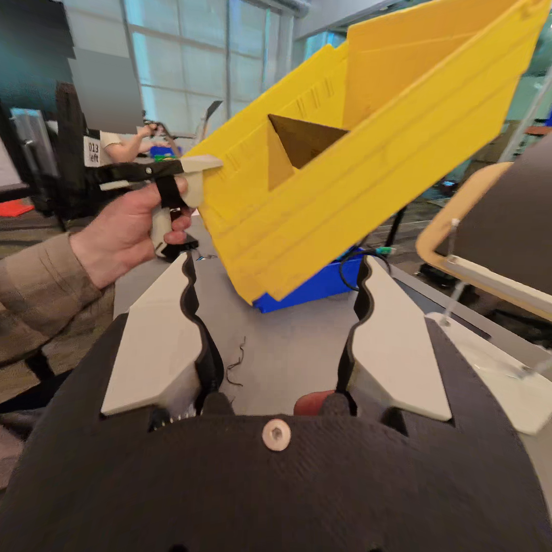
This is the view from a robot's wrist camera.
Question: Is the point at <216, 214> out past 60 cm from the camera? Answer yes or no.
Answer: No.

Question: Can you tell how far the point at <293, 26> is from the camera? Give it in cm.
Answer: 396.7

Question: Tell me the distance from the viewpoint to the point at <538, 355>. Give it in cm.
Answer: 46.1

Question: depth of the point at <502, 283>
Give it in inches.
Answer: 12.9

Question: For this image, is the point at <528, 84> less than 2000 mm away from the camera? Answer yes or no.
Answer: No.

